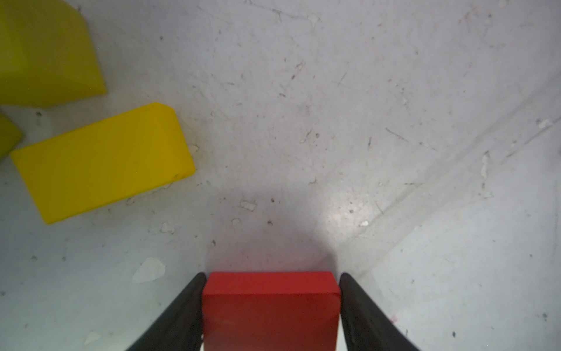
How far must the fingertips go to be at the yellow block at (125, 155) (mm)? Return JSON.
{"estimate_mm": 82}

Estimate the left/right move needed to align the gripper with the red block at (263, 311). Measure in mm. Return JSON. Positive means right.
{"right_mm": -4}

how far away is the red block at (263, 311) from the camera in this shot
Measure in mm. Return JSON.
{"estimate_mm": 83}

